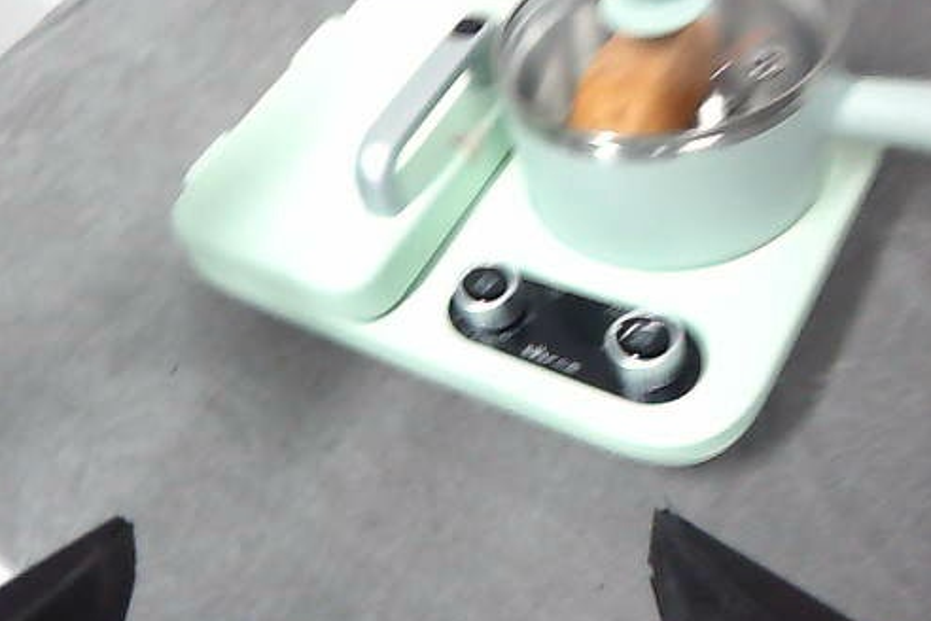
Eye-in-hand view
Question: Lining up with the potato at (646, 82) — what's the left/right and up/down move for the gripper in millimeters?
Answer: Right 117 mm; up 39 mm.

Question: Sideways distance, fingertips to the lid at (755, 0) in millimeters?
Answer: Right 174 mm.

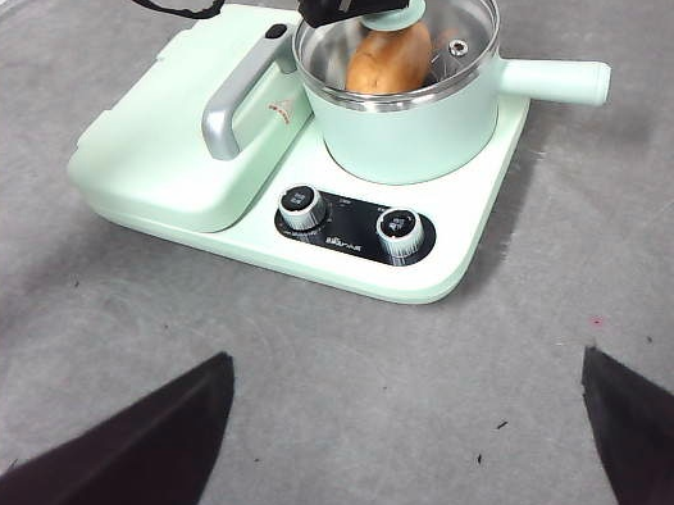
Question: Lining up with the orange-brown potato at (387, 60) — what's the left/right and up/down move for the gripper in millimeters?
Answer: Left 15 mm; up 35 mm.

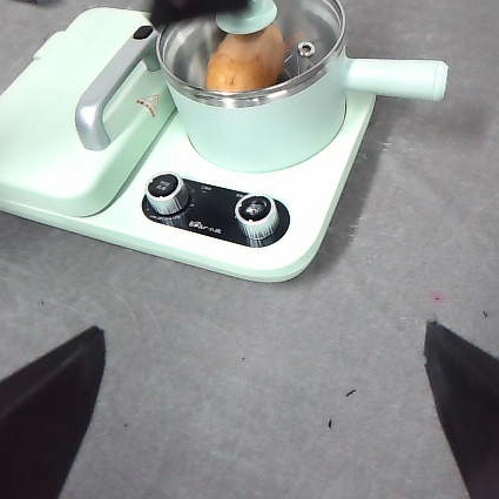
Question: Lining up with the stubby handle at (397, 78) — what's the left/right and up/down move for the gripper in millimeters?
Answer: Right 106 mm; up 21 mm.

